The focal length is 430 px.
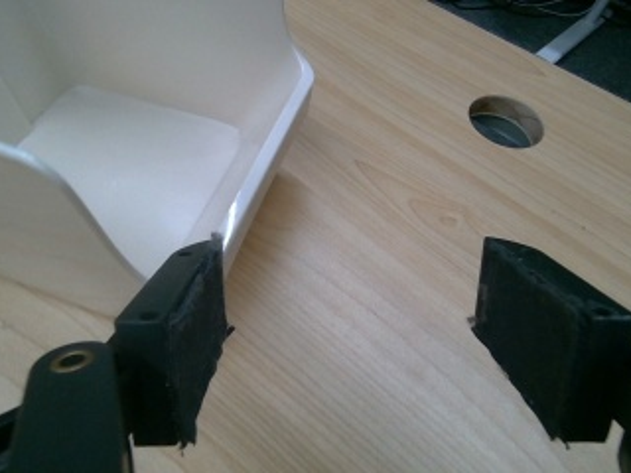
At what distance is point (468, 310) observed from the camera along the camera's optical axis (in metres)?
0.204

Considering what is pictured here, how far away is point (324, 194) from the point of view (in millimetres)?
232

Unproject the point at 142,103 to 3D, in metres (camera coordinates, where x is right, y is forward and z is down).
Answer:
(-0.103, 0.255, -0.080)

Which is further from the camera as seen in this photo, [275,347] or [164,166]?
[164,166]

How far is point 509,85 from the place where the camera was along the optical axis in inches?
11.78

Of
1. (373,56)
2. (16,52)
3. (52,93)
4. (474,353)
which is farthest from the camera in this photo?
(373,56)

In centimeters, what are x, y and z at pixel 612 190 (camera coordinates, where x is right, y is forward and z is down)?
(17.7, 25.5, -2.8)

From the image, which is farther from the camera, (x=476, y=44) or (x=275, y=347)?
(x=476, y=44)

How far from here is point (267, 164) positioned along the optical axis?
0.168m

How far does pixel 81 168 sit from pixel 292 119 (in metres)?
0.122

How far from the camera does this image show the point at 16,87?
223mm

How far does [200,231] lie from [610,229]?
0.733 feet

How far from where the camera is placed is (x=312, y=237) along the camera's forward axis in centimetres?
21.7

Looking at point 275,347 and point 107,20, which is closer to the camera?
point 275,347

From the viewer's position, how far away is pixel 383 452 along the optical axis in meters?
0.167

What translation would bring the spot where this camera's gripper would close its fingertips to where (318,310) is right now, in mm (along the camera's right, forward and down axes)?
(-7, 84, 25)

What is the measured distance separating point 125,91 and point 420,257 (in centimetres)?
19.6

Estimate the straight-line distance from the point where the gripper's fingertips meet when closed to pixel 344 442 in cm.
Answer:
9.1

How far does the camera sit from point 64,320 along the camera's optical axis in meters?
0.182

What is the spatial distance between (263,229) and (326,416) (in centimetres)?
9.3

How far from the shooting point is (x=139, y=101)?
0.256 m

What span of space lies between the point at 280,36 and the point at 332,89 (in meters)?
0.085

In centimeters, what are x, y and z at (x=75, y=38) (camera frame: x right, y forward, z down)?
(-13.2, 23.4, -10.9)

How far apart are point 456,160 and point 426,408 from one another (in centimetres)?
14.6

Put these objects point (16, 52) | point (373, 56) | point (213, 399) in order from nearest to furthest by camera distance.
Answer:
point (213, 399), point (16, 52), point (373, 56)

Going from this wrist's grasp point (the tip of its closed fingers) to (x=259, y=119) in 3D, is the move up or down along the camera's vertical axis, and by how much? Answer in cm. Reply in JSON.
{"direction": "up", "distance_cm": 7.4}

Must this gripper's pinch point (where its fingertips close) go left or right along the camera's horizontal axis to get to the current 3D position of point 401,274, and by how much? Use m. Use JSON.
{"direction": "right", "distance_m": 0.034}
